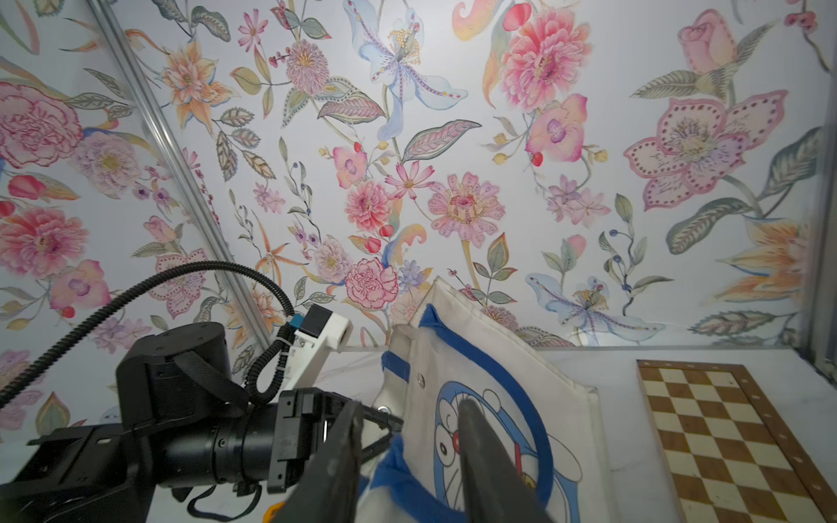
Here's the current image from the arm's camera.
To be level with the wooden chequered board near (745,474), the gripper must still advance 11.6 centimetres.
Lining the jaws up with the wooden chequered board requires a translation of 34.9 centimetres to the right and 24.3 centimetres down.
